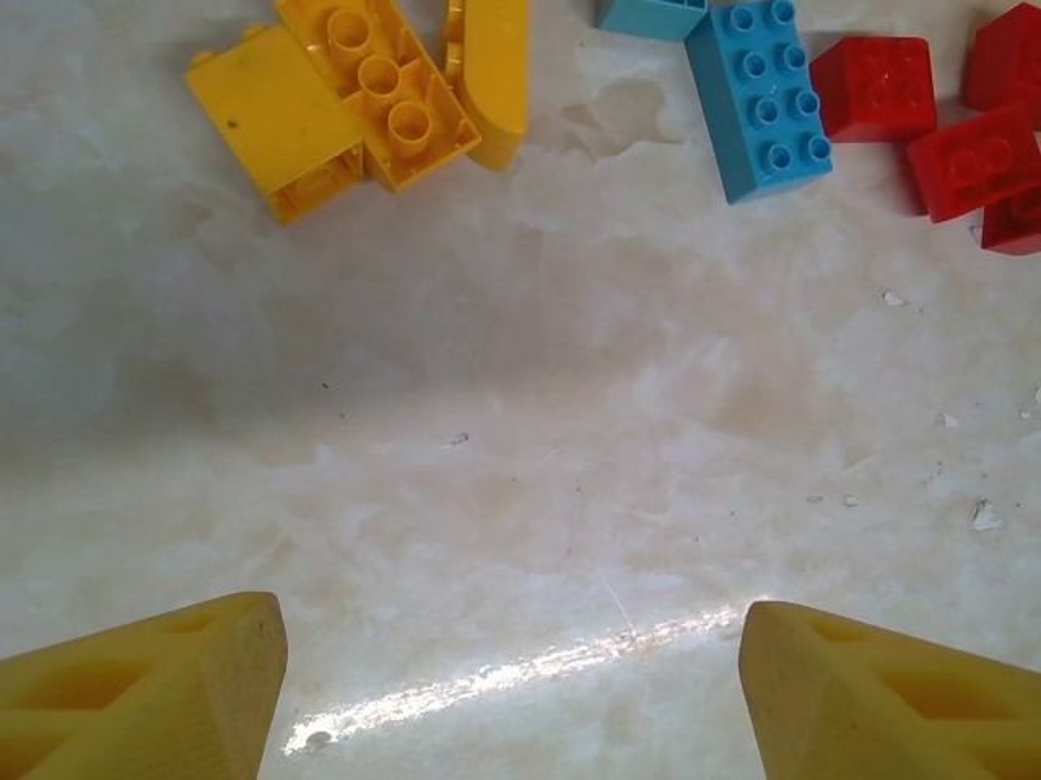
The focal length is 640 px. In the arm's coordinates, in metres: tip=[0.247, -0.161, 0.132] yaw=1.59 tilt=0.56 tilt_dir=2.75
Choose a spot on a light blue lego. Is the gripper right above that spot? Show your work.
Light blue lego: at (760, 104)
Where the gripper would land: (424, 518)
Gap right in the picture ≈ 0.108 m
Gap up in the picture ≈ 0.139 m
Picture right, in the arm's axes = (cos(yaw), sin(yaw)) = (cos(1.59), sin(1.59)) = (-0.019, 1.000)
Picture up, in the arm's axes = (-sin(yaw), cos(yaw)) = (-1.000, -0.019)
Move = gap right × picture right + gap up × picture up = 0.108 × (-0.019, 1.000) + 0.139 × (-1.000, -0.019) = (-0.141, 0.105) m
Goal = tip + move = (0.247, -0.161) + (-0.141, 0.105) = (0.106, -0.056) m
Length of the move = √((-0.141)² + 0.105²) = 0.176 m
Lined up (within 0.02 m)? 0.176 ≥ 0.02, so no
